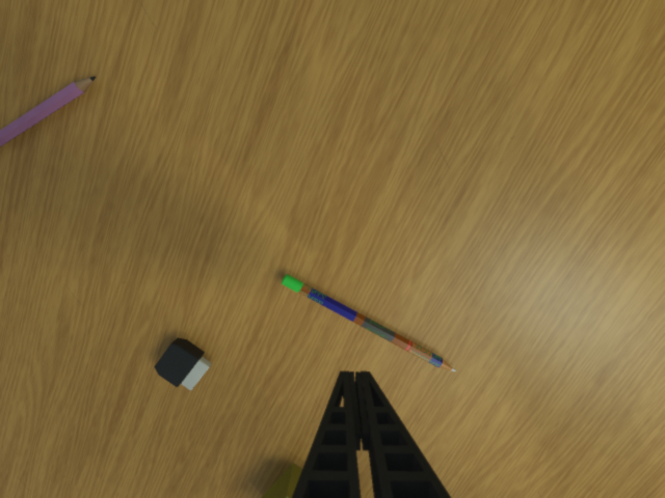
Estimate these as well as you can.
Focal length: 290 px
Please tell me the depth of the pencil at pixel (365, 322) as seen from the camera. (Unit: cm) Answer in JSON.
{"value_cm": 19.7}
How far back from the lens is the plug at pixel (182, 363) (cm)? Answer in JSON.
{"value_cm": 20.7}
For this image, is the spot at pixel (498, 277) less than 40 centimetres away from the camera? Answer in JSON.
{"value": true}
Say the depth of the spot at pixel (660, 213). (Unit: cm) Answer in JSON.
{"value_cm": 17.9}
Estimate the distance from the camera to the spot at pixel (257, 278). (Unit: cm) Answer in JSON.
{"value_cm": 20.3}
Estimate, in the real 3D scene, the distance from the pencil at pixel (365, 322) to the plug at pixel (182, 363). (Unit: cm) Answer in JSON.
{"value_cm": 13.2}
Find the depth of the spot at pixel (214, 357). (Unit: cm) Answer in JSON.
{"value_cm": 21.8}
